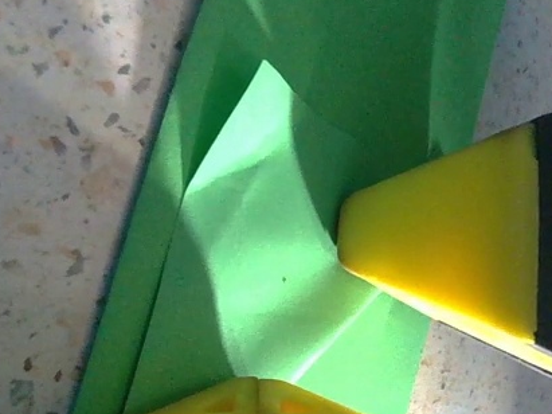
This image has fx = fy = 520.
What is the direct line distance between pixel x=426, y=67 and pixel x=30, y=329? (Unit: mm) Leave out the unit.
105
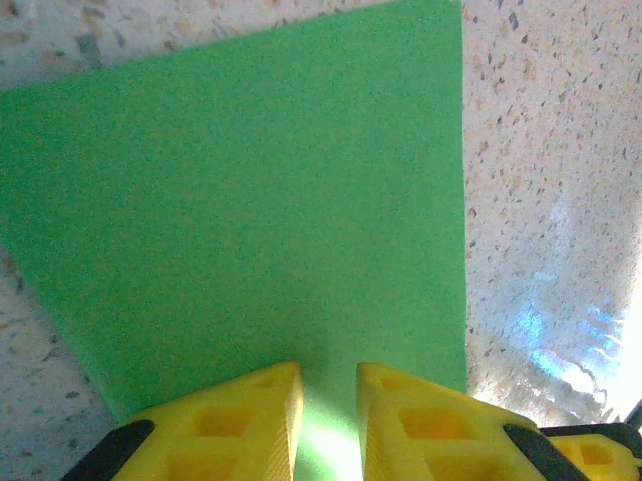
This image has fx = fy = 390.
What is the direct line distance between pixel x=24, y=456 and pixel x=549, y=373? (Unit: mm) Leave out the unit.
221
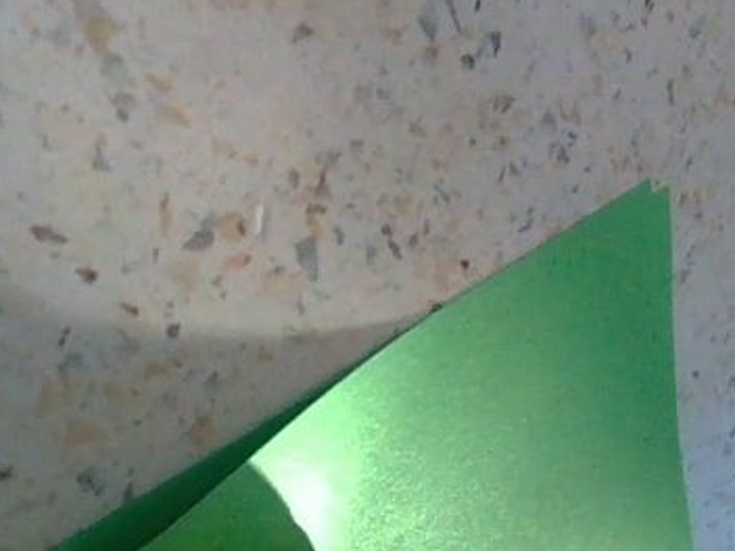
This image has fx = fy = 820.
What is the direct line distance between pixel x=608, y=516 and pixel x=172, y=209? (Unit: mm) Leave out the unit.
90
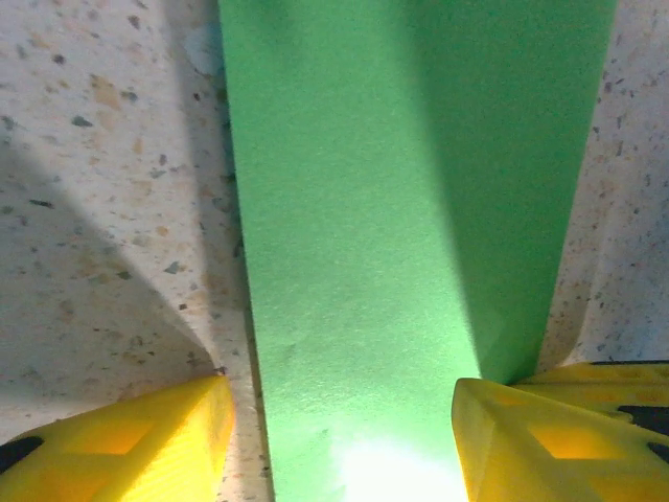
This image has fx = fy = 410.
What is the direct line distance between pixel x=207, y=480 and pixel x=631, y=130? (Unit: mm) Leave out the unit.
151
